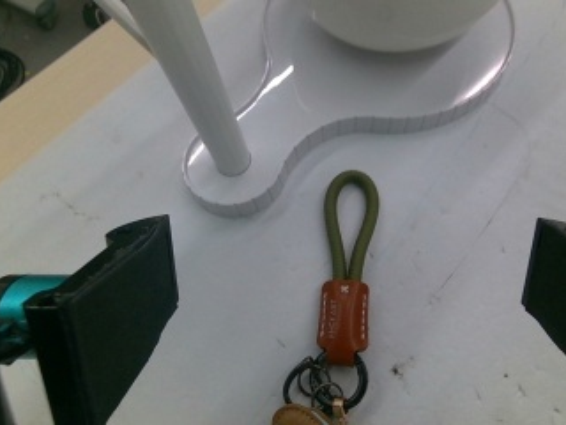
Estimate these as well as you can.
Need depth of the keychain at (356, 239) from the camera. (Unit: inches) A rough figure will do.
8 inches

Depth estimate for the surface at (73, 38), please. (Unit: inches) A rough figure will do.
49 inches

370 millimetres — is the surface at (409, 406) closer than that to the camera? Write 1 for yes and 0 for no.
1

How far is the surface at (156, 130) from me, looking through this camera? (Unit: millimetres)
252 millimetres

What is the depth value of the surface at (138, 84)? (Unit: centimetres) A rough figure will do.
27 centimetres

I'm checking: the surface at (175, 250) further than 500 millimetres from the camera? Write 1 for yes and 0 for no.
0

